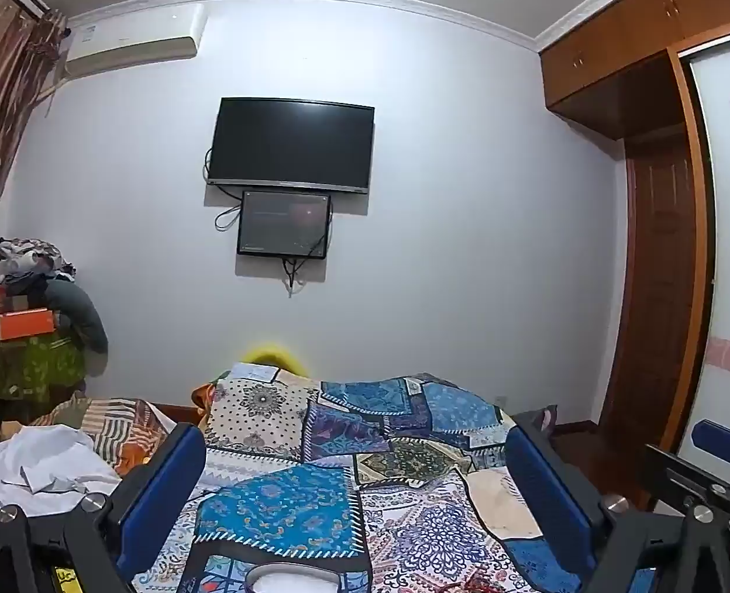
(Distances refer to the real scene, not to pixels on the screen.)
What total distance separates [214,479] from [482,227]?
1637 mm

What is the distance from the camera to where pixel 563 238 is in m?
1.85

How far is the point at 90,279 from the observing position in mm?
1422

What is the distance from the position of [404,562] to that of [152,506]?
0.34 meters

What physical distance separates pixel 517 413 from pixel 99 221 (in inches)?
95.72

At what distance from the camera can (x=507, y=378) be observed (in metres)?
1.87

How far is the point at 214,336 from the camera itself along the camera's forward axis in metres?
1.57

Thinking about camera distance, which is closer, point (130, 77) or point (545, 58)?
point (130, 77)

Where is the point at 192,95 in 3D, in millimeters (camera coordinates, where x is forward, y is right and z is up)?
(1450, -851, 1032)

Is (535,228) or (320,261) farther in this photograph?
(535,228)

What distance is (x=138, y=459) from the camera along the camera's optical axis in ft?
2.55

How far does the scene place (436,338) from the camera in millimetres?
1766

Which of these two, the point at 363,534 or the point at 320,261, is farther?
the point at 320,261

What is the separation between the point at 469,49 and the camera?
167.5cm

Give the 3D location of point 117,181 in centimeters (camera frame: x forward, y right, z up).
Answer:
(141.7, -121.7, 60.1)

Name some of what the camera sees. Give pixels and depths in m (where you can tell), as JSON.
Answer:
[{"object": "wooden wardrobe", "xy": [664, 275]}, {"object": "patchwork bedspread", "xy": [296, 497], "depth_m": 0.459}, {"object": "TV", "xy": [290, 146], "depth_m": 1.498}]

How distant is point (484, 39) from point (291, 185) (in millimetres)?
1510

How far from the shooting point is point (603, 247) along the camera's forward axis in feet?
6.30
